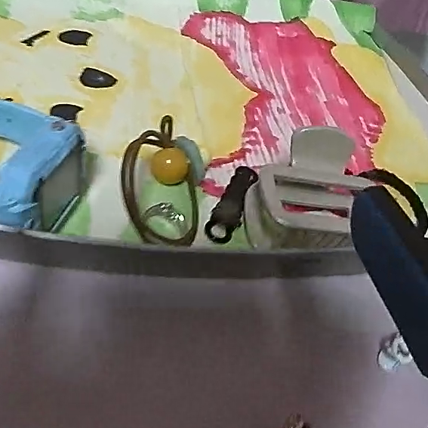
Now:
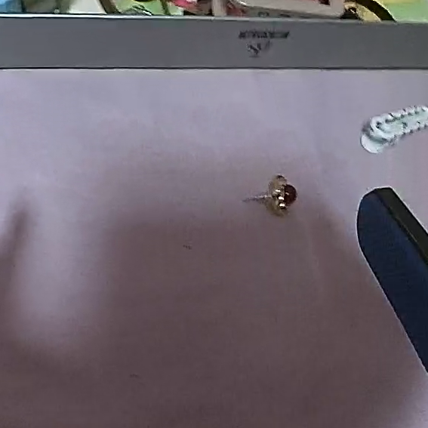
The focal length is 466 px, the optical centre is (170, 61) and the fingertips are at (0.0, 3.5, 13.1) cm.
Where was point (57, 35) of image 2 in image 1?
[77, 255]
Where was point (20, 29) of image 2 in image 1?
[36, 244]
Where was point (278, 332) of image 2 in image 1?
out of view
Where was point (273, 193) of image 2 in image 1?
out of view
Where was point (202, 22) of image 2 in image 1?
[236, 257]
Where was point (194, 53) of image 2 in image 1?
[221, 280]
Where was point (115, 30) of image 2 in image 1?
[141, 261]
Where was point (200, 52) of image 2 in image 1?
[228, 279]
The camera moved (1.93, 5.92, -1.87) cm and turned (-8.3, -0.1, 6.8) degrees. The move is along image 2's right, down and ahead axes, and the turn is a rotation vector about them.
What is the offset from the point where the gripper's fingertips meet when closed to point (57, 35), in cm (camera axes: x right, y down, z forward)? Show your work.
Match in image 1: (77, 255)
Lens distortion: too large to triangulate
Depth ≈ 18.2 cm
Right of the camera = (x - centre x) * depth / focal length = (57 - 170) * 18.2 / 466 = -4.4 cm
Down from the camera = (y - centre y) * depth / focal length = (35 - 61) * 18.2 / 466 = -1.0 cm
Offset = (right, down, depth) - fingertips = (-4.4, -1.0, 18.2) - (0.0, 3.5, 13.1) = (-4.4, -4.5, 5.1) cm
Between the fingers? no
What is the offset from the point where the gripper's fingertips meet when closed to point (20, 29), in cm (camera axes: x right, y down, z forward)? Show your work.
Match in image 1: (36, 244)
Lens distortion: too large to triangulate
Depth ≈ 17.7 cm
Right of the camera ≈ -5.9 cm
Down from the camera ≈ -1.3 cm
Offset = (right, down, depth) - fingertips = (-5.9, -1.3, 17.7) - (0.0, 3.5, 13.1) = (-5.9, -4.8, 4.6) cm
Between the fingers? no
